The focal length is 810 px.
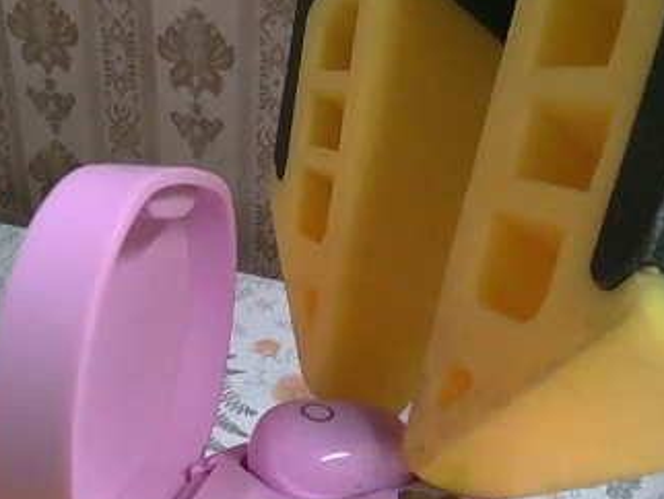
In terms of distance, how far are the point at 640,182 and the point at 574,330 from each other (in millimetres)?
13

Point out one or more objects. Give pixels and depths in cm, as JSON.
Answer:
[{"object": "pale pink earbud", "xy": [320, 442], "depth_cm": 9.2}]

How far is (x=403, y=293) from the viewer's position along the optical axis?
0.113 m

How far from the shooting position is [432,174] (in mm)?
112

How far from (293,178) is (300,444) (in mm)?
44

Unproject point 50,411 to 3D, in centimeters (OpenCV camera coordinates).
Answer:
(-2.1, 1.2, 5.9)

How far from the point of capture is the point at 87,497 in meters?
0.075

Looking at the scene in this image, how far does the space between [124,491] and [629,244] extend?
57 mm

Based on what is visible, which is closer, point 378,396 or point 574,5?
point 574,5

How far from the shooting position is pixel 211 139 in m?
0.708

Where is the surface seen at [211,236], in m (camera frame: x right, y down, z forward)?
(-0.015, -0.002, 0.103)

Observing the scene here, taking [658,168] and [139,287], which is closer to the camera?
[658,168]

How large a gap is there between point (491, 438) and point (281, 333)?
1.762 feet

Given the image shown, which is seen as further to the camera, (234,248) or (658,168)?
(234,248)

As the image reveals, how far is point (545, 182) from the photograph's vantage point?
0.255 ft

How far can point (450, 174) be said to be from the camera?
0.114m

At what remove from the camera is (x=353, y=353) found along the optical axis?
11.1 cm

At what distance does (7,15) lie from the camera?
706mm
